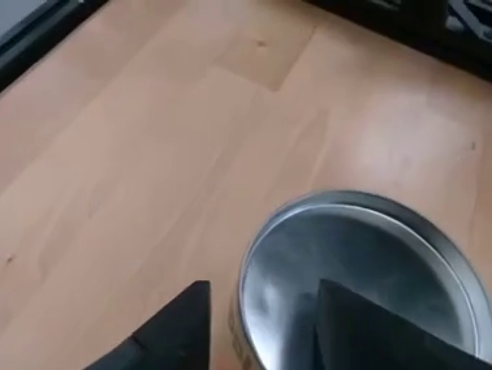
Relative to my gripper, is the can at (x=342, y=236) on the left or the right? -> The can at (x=342, y=236)? right.
Determine if the end effector, advanced 15 millimeters along its pointing direction, would still be short of the can at (x=342, y=236). (Y/N) -> Y.
